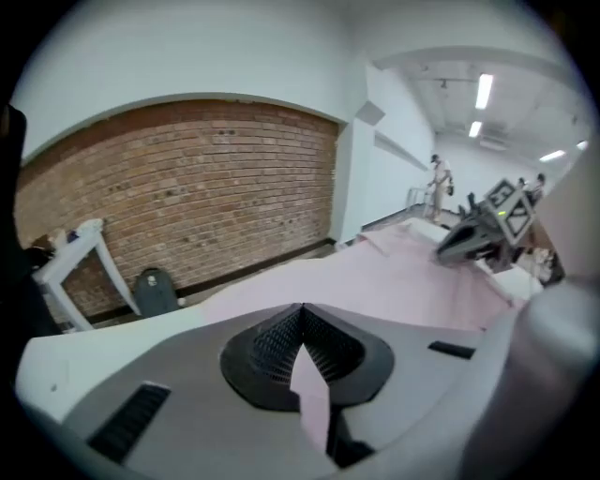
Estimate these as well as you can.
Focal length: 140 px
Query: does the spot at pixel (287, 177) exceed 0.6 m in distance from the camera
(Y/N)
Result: Y.
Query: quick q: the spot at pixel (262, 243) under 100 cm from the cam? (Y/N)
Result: N.
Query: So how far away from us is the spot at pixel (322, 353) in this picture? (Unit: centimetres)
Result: Around 7.6 cm.
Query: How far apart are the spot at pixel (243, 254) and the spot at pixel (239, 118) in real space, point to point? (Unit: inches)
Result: Around 42.1 in, point to point.
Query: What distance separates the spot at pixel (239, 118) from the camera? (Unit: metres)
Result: Around 0.765 m.
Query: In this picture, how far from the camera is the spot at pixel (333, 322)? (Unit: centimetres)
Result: About 7.6 cm from the camera.
